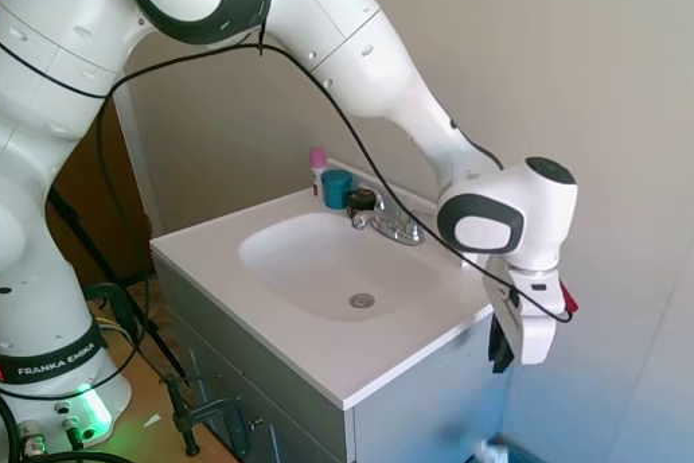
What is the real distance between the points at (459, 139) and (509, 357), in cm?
33.5
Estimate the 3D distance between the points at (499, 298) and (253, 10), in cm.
49.1
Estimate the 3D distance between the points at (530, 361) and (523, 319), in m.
0.066
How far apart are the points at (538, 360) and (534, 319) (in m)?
0.063
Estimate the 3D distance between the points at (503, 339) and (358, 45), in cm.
45.7
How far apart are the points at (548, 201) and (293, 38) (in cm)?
33.7
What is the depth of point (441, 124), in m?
0.700
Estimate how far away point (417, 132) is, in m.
0.699
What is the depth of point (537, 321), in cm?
69.7
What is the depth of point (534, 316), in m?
0.699
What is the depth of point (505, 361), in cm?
82.9
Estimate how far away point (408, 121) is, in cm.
68.5
